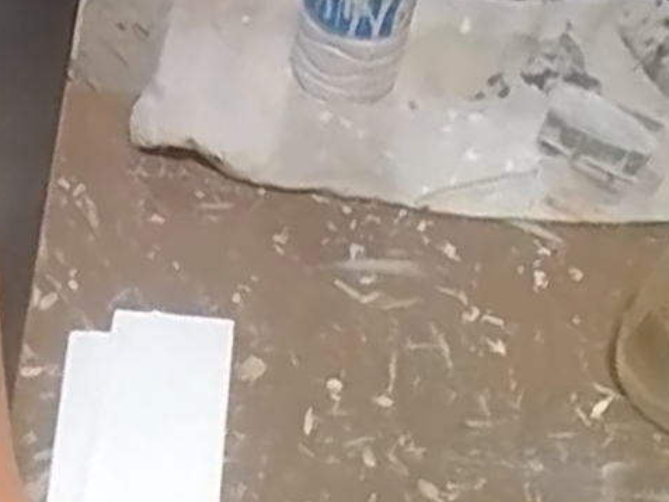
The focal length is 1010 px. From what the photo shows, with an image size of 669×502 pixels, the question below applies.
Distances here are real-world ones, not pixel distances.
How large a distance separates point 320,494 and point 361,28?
0.912ft

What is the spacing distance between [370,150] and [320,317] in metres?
0.136

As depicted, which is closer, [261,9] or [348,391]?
[348,391]

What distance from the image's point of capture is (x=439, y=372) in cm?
50.7

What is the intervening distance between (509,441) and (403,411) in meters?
0.053

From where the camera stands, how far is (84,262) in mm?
521

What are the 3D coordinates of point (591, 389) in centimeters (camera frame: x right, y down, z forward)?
(12.9, 7.0, 51.1)

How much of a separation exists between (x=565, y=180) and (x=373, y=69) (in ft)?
0.435

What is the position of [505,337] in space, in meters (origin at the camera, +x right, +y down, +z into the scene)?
(0.088, 0.045, 0.525)

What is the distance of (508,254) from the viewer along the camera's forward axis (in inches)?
22.30

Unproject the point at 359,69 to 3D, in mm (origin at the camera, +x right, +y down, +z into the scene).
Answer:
(15, -108, 611)

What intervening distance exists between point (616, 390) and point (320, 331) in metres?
0.152

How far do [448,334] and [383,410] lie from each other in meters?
0.063

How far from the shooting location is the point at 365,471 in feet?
1.524

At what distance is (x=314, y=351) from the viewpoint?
0.503 metres

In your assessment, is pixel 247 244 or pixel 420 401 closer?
pixel 420 401

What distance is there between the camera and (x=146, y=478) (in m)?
0.295

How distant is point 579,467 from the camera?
0.479 m

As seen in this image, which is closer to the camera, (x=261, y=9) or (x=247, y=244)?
(x=247, y=244)

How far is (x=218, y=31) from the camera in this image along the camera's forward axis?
0.664 meters

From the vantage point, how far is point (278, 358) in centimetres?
49.5

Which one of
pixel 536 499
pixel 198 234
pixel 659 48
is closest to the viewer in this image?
pixel 536 499

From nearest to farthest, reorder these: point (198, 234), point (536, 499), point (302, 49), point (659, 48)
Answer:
point (536, 499) → point (198, 234) → point (302, 49) → point (659, 48)
